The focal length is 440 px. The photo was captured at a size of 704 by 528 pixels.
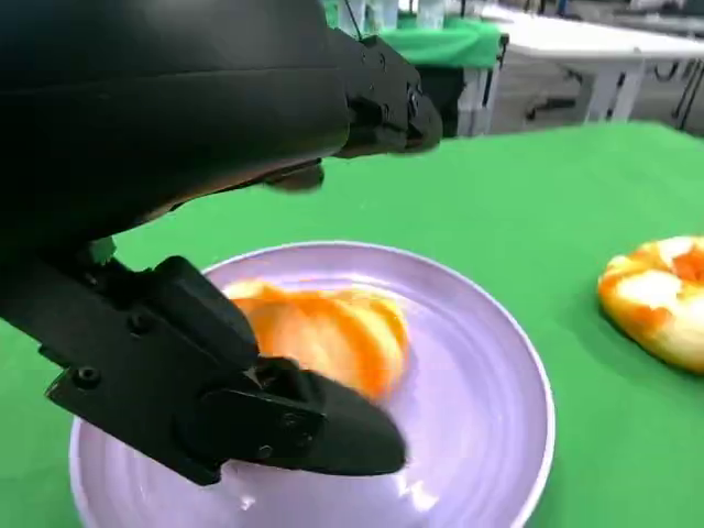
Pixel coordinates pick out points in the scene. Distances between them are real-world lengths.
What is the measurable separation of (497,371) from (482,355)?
0.042 feet

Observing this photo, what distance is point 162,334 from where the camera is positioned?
7.9cm

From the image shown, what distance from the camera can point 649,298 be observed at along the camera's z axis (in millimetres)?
235

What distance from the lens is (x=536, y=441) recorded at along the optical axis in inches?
6.53

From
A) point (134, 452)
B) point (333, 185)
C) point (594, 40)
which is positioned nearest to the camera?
point (134, 452)

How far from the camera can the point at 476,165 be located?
0.470 metres

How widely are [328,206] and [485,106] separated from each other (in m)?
0.632

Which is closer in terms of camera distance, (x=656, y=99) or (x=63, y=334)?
(x=63, y=334)

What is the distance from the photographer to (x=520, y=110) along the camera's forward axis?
3.183m

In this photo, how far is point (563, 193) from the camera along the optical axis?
412 millimetres

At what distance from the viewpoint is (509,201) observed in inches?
15.53

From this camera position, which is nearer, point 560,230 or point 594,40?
point 560,230

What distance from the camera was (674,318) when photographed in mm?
222

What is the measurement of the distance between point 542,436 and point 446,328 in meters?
0.086

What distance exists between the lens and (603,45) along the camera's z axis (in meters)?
1.002

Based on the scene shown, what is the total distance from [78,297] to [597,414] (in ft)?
0.709

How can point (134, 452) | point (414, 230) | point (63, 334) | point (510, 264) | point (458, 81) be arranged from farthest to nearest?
point (458, 81) > point (414, 230) > point (510, 264) > point (134, 452) > point (63, 334)

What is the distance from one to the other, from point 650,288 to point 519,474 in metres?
0.145

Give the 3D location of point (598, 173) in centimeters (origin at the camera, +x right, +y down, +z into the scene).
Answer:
(25.6, -9.9, 45.7)

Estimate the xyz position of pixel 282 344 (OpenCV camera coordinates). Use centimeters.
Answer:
(-3.1, 3.3, 17.8)

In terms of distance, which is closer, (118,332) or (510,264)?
(118,332)

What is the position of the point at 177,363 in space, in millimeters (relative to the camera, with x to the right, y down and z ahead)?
(-34, 18, 81)
